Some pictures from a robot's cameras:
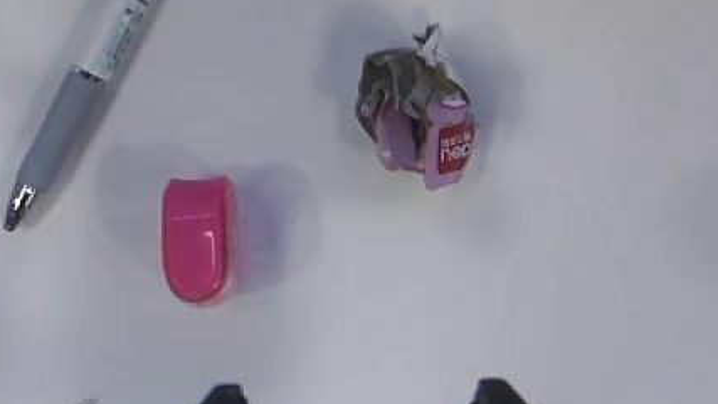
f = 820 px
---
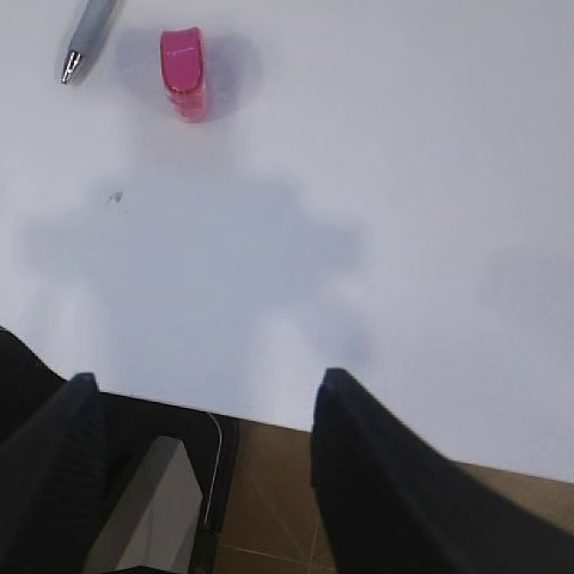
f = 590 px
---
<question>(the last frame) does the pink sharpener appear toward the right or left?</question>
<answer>left</answer>
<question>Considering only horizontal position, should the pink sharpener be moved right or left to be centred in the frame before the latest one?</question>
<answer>right</answer>
